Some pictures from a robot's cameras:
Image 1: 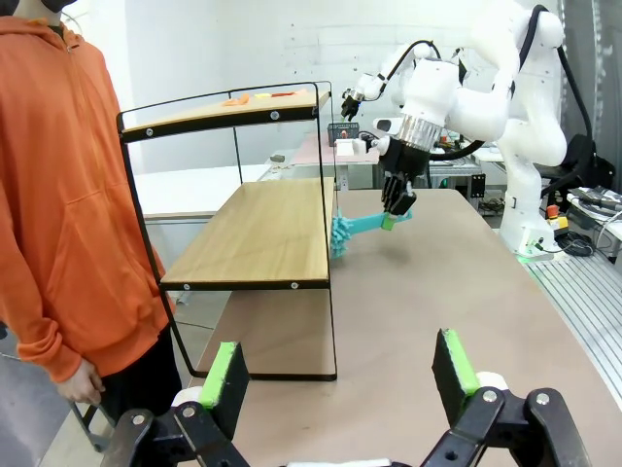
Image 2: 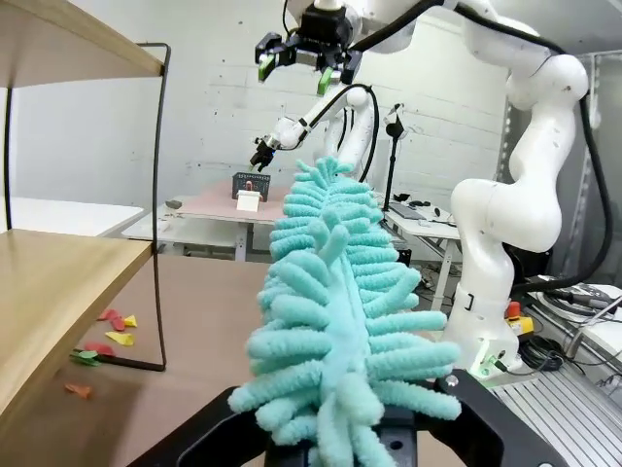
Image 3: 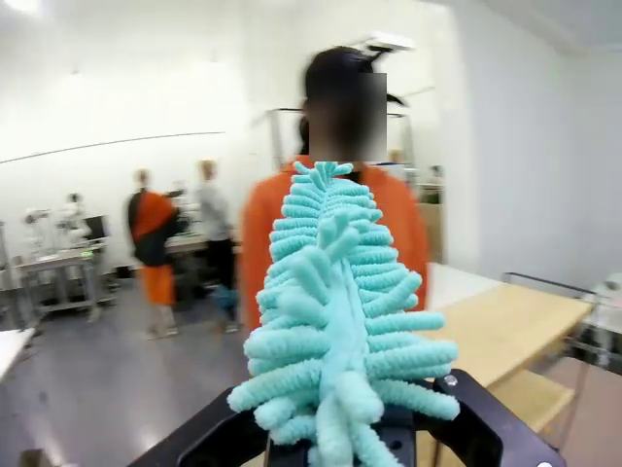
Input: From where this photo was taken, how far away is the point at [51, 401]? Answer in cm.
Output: 199.2 centimeters.
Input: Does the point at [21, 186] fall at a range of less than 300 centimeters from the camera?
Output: No.
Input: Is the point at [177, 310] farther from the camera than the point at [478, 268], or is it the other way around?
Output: The point at [177, 310].
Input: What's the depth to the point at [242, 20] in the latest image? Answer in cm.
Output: 501.0 centimeters.
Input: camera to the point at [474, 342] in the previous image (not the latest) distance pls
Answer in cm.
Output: 63.7 centimeters.
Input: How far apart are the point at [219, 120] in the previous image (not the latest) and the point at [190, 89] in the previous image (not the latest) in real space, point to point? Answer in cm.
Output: 41.8 centimeters.
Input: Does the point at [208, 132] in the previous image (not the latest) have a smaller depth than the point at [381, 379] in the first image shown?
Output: No.
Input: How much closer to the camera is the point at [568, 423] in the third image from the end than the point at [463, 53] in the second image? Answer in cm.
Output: 310.3 centimeters.
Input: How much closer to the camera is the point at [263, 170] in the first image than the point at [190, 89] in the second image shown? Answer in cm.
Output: 148.8 centimeters.
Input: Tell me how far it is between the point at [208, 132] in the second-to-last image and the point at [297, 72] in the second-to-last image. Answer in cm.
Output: 101.7 centimeters.
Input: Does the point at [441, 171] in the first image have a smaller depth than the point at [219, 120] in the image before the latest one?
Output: Yes.
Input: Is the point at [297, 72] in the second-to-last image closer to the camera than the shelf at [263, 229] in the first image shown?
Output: No.
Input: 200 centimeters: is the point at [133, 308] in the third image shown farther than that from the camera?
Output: Yes.
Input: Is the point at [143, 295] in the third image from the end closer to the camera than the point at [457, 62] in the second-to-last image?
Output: Yes.
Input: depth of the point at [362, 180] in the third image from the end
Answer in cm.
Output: 290.2 centimeters.
